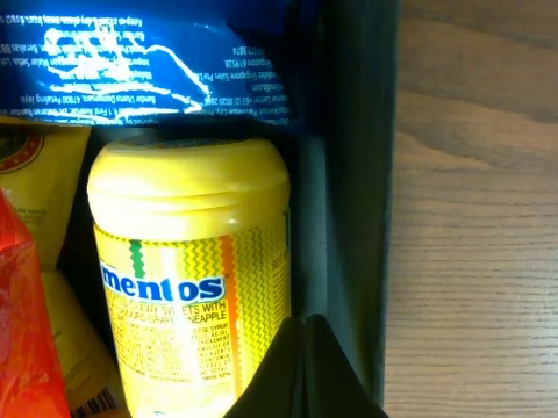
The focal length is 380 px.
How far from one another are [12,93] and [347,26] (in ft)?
0.328

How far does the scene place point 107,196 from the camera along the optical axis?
9.4 cm

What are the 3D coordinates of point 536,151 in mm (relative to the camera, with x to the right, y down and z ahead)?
(105, -23, 147)

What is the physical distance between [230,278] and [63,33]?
2.85 inches

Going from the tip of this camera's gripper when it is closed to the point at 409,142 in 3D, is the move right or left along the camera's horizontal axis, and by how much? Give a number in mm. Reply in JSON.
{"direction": "right", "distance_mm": 47}

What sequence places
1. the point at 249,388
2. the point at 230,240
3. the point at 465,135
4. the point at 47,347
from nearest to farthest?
the point at 249,388
the point at 230,240
the point at 47,347
the point at 465,135

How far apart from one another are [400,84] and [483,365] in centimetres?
14.2

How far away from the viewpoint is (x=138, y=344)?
10.2 centimetres

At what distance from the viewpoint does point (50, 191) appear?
5.16 inches

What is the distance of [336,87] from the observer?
0.130m

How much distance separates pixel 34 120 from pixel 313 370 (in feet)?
0.318

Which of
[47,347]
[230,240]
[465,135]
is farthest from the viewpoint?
[465,135]

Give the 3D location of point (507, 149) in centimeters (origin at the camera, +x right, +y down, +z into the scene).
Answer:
(9.2, -2.4, 14.7)

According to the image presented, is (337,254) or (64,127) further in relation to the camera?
(337,254)

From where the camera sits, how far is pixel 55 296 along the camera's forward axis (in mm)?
144

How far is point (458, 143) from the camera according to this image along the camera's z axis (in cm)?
14.6

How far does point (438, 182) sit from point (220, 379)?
0.361ft

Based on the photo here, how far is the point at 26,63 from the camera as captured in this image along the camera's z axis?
0.096 m

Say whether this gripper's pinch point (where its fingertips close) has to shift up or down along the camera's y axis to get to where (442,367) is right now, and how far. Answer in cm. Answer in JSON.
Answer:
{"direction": "down", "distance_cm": 4.3}

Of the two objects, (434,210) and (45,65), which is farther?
(434,210)

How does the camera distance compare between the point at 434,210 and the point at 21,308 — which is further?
the point at 434,210

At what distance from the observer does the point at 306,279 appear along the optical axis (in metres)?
0.163

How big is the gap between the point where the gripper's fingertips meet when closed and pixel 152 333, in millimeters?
38

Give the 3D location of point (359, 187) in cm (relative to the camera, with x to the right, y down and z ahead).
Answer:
(2.9, -0.8, 13.3)

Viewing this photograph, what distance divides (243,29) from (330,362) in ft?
0.270

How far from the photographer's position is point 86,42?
95 mm

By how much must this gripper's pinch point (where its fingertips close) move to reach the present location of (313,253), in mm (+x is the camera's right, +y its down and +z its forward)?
(10, -16, 64)
